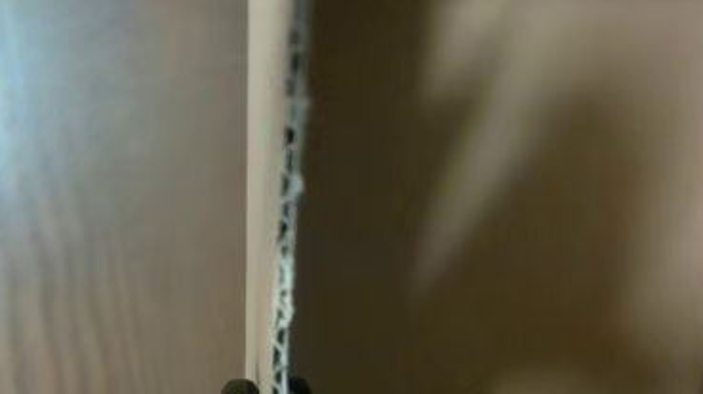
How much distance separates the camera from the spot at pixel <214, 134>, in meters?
Close to 0.210 meters.
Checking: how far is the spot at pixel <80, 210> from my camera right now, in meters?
Close to 0.200 meters.
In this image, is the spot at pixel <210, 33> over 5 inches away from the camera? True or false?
true
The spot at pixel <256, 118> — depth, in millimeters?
The depth is 214 millimeters.
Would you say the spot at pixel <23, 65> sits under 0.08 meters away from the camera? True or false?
false
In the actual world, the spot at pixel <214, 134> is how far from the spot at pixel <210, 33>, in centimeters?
Looks like 3.4 centimeters.
